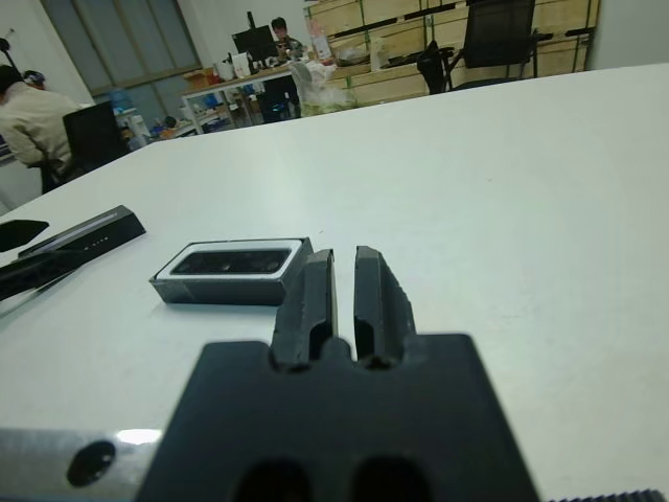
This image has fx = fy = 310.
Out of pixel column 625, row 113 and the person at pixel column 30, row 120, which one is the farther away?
person at pixel column 30, row 120
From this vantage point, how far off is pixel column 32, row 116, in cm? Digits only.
154.3
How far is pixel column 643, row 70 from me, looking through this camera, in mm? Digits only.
442
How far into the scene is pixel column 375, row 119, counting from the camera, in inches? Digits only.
21.1
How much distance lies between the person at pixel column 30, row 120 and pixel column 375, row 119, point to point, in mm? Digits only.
2019
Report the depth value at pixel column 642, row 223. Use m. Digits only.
0.186
